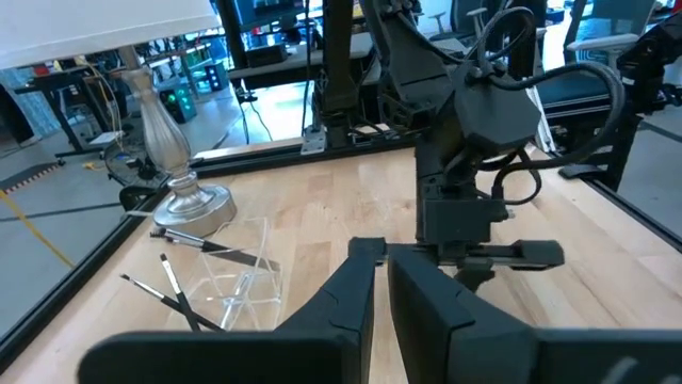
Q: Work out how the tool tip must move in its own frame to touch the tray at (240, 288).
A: It's 5.4 inches to the left, 7.6 inches down and 10.1 inches forward in the gripper's frame.
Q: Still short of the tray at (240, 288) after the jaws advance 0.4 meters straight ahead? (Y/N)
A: N.
